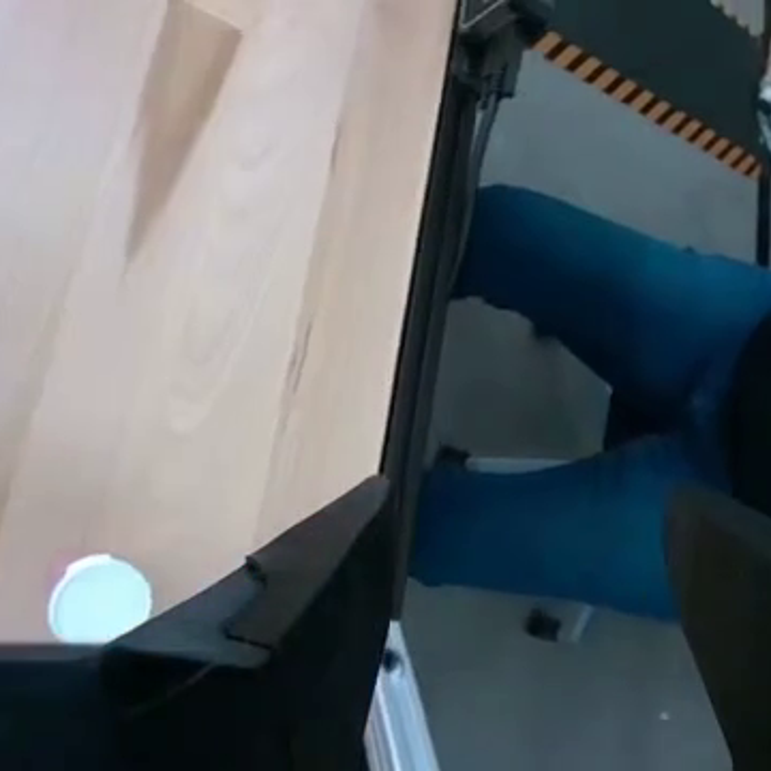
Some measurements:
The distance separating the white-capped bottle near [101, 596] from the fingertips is 16.6cm.
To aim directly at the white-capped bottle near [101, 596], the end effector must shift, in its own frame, down.
